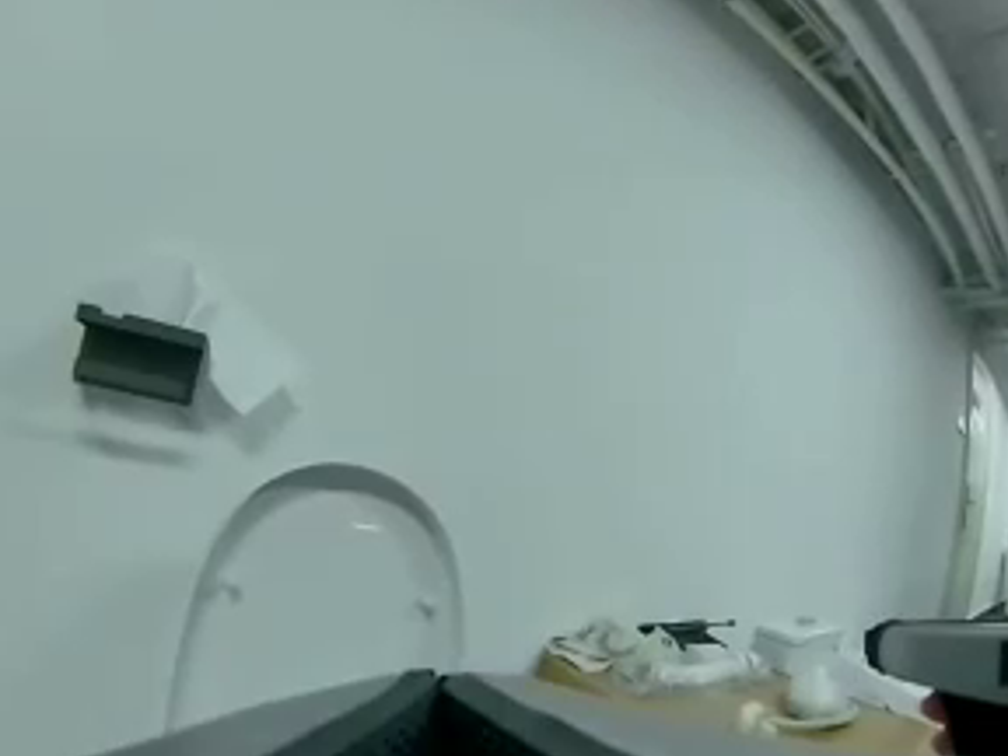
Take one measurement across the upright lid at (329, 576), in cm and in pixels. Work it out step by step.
True size ≈ 35.0 cm
Edges: (186, 609), (449, 549)
Size in pixels = √((449 − 186)² + (609 − 549)²) = 270 px
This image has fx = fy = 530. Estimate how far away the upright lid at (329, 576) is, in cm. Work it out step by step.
Distance from the camera = focal length × true size / size in pixels = 530 × 35.0 / 270 = 68.7 cm
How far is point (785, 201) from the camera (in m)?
1.53
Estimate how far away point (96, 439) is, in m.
0.68
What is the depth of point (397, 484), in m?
0.70
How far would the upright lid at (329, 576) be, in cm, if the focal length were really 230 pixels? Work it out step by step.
Distance from the camera = focal length × true size / size in pixels = 230 × 35.0 / 270 = 29.8 cm
